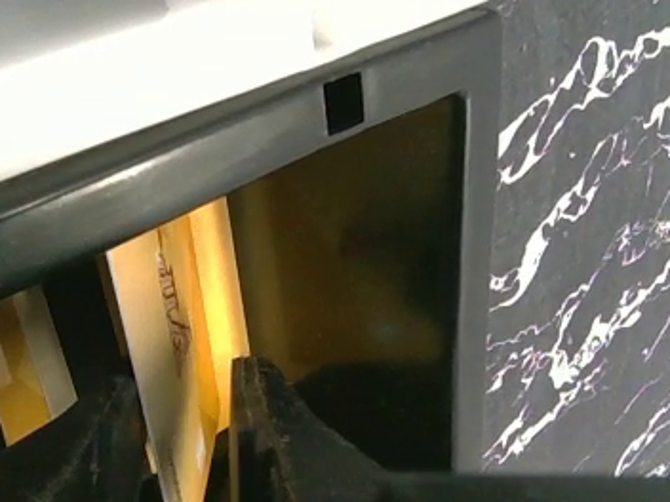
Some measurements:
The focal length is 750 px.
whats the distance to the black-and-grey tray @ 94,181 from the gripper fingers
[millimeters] The fingertips are 77 mm from the black-and-grey tray @ 94,181.
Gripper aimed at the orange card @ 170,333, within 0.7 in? yes
